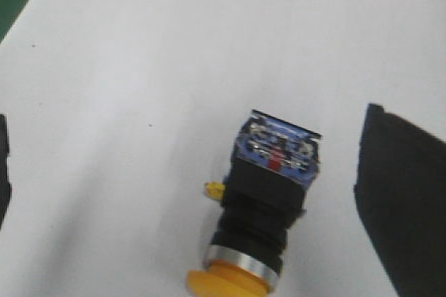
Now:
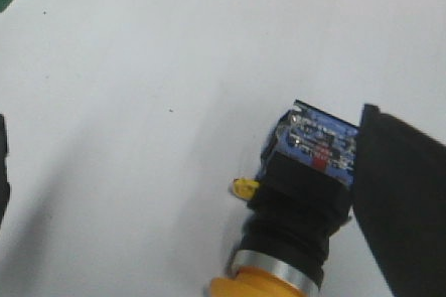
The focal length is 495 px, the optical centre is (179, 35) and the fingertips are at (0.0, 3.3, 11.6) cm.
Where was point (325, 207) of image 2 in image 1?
[281, 204]
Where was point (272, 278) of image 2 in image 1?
[237, 268]
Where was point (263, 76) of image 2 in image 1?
[229, 87]
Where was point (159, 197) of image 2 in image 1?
[144, 202]
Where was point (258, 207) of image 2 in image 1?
[226, 207]
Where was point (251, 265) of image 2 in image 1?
[219, 258]
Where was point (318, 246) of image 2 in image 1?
[276, 238]
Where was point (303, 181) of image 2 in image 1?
[261, 182]
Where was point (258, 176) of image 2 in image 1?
[224, 180]
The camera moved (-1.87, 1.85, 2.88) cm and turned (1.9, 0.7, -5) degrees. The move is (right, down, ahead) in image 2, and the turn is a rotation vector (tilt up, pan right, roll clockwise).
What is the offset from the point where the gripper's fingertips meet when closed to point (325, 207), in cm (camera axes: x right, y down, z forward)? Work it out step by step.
In image 1: (281, 204)
Lens distortion: small
Without the rotation = (281, 204) rotated by (-1.9, -0.7, 5) degrees = (260, 230)
Parallax in x = 260 - 325 = -65 px
Pixels from centre = 260 - 179 = 81 px
Depth = (focal length × move right - pixels from centre × move ahead) / parallax = (495 × (-1.87) - 81 × 2.88) / (-65) = (-925.65 - 233.28) / (-65) = -1158.93 / (-65) = 17.8 cm
Right of the camera = (x - centre x) × depth / focal length = (325 - 179) × 17.8 / 495 = 5.3 cm
Down from the camera = (y - centre y) × depth / focal length = (207 - 35) × 17.8 / 495 = 6.2 cm
Offset = (right, down, depth) - fingertips = (5.3, 6.2, 17.8) - (0.0, 3.3, 11.6) = (5.3, 2.9, 6.2) cm
Between the fingers? no
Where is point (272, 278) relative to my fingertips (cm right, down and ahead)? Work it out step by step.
In image 1: (237, 268)
Lens distortion: small
Without the rotation = (237, 268) rotated by (-1.9, -0.7, 5) degrees = (210, 292)
Parallax in x = 210 - 272 = -62 px
Pixels from centre = 210 - 179 = 31 px
Depth = (focal length × move right - pixels from centre × move ahead) / parallax = (495 × (-1.87) - 31 × 2.88) / (-62) = (-925.65 - 89.28) / (-62) = -1014.93 / (-62) = 16.4 cm
Right of the camera = (x - centre x) × depth / focal length = (272 - 179) × 16.4 / 495 = 3.1 cm
Down from the camera = (y - centre y) × depth / focal length = (278 - 35) × 16.4 / 495 = 8.1 cm
Offset = (right, down, depth) - fingertips = (3.1, 8.1, 16.4) - (0.0, 3.3, 11.6) = (3.1, 4.8, 4.8) cm
Between the fingers? no
